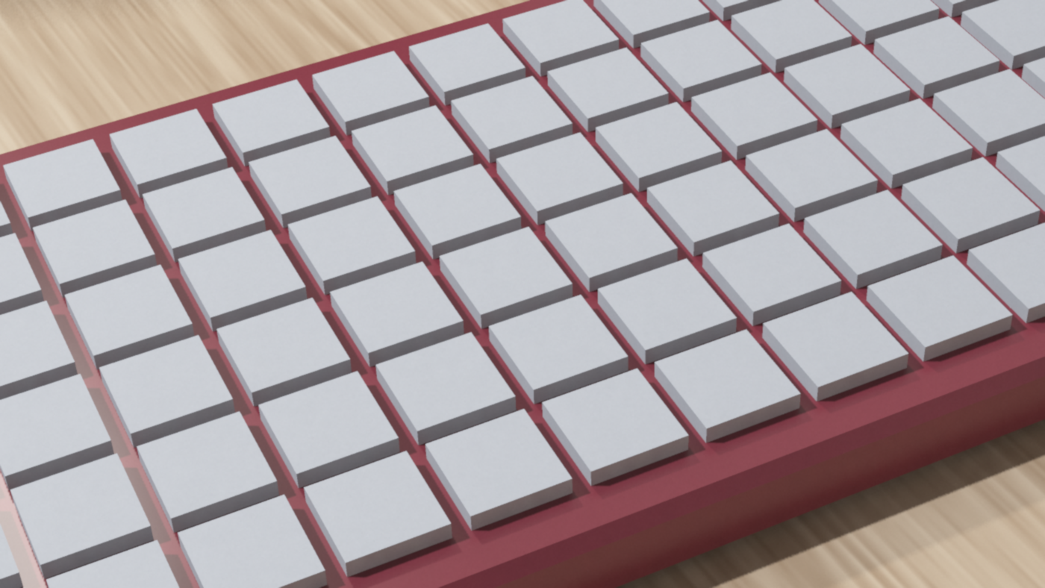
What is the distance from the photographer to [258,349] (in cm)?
31.9

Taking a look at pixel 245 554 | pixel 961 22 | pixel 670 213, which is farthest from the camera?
pixel 961 22

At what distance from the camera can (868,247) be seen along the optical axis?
333mm

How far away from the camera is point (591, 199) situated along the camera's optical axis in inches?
13.62

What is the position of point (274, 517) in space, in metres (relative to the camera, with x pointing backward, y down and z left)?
(-0.292, 0.032, 0.035)

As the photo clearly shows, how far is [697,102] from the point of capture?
1.192 ft

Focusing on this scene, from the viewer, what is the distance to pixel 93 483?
298 mm

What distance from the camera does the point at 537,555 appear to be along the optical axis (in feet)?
0.95

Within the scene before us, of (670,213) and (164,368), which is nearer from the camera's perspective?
(164,368)

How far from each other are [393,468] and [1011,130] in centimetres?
12.8

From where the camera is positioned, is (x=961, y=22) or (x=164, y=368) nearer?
(x=164, y=368)

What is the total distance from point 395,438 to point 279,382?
22 millimetres

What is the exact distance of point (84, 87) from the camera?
1.319 feet

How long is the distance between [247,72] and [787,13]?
10.5 cm

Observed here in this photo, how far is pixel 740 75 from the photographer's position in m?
0.37

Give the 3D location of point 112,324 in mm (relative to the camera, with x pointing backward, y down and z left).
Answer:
(-324, 5, 64)

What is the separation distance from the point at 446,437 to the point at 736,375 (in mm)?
45

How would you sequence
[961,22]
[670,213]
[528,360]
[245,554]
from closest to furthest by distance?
[245,554] → [528,360] → [670,213] → [961,22]

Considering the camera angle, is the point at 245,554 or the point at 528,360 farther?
the point at 528,360

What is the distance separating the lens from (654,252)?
13.12 inches

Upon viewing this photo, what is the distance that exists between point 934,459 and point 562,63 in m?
0.11

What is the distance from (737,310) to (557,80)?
0.07 m

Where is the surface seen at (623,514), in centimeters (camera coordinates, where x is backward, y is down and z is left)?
(-29.5, 3.1, -1.4)
